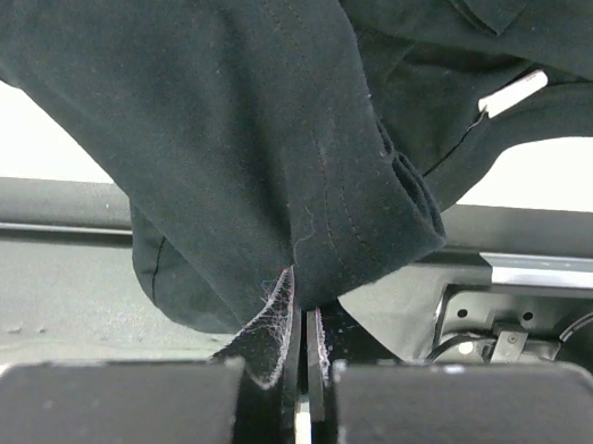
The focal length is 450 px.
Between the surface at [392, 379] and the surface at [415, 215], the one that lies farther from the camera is the surface at [415, 215].
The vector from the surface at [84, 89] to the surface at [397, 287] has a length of 19 cm.
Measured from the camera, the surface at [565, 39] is 19 cm away.
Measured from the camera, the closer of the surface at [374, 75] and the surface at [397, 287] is the surface at [374, 75].
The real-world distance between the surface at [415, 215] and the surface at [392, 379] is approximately 11 cm.
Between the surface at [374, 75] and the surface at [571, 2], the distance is 9 cm.
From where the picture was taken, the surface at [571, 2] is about 18 cm away.
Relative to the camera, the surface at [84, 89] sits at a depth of 18 cm.
